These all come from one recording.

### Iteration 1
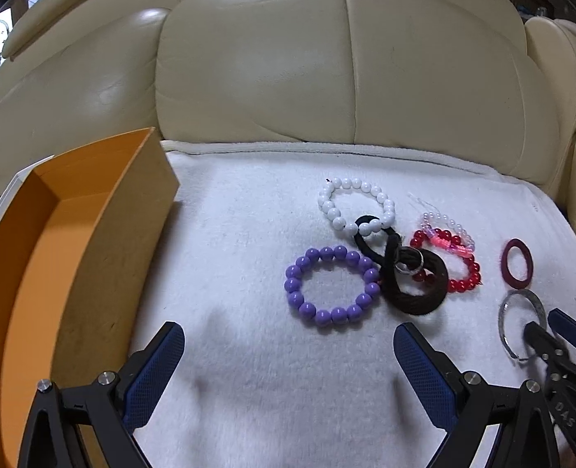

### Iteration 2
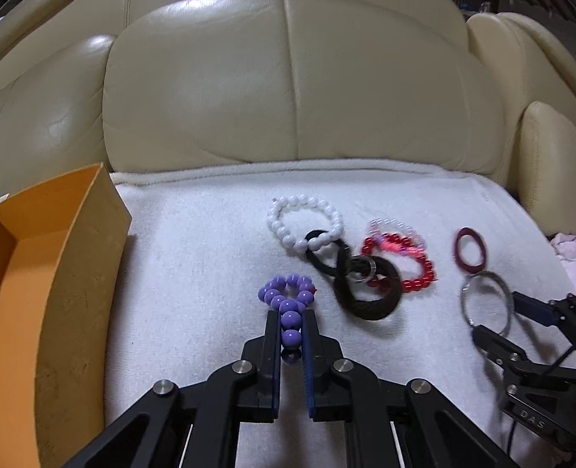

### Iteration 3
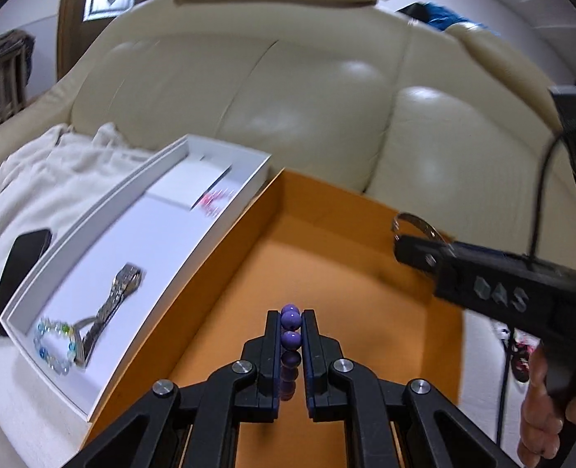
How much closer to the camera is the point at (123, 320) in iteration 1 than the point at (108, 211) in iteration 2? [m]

0.026 metres

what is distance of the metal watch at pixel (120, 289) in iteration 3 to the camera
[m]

approx. 0.176 metres

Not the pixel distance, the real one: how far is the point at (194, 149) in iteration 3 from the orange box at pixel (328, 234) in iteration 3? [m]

approx. 0.228 metres

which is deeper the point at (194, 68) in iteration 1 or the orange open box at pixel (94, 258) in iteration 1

the point at (194, 68) in iteration 1

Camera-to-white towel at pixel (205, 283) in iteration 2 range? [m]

approx. 0.156 metres

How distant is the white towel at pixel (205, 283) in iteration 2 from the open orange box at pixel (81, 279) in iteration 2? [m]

approx. 0.081 metres

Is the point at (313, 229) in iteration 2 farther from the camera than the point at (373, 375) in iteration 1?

yes

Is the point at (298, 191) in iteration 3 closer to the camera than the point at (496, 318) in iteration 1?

no

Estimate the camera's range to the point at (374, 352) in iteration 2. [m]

approx. 0.130 metres

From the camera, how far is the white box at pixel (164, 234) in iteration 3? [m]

approx. 0.238 metres

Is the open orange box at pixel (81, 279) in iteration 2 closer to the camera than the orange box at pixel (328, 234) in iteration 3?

yes

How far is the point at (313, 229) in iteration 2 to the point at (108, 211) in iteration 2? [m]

approx. 0.156 metres

